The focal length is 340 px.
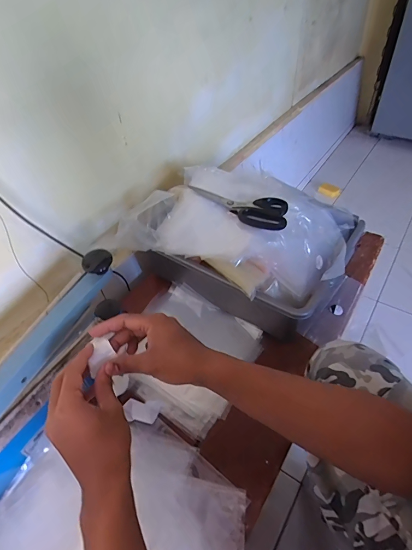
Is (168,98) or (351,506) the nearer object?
(351,506)

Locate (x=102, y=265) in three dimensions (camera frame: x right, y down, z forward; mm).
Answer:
(-157, -14, 510)

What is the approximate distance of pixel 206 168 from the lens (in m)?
0.675

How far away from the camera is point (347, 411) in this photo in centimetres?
34.2

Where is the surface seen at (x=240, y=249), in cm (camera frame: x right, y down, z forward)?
(5.9, -4.3, 57.3)

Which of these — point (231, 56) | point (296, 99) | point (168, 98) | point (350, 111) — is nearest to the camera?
point (168, 98)

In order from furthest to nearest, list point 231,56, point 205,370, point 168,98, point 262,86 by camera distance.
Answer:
point 262,86
point 231,56
point 168,98
point 205,370

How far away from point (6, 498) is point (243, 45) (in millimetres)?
1095

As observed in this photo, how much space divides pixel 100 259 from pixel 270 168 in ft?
3.600

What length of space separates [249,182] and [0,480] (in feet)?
2.166

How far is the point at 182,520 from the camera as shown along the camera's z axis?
1.424 ft

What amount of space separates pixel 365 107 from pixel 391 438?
190.1 cm

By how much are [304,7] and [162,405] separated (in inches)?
50.75

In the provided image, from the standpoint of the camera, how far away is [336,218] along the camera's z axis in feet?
2.188

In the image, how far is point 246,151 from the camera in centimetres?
104.5

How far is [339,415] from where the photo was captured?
0.346m

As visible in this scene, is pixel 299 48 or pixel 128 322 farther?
pixel 299 48

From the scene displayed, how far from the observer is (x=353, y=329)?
3.278 ft

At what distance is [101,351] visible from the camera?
1.374ft

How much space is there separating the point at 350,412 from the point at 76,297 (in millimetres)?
387

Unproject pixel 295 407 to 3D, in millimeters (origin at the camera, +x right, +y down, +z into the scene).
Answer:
(98, 144, 367)

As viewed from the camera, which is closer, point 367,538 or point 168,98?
point 367,538

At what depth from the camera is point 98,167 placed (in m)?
0.655
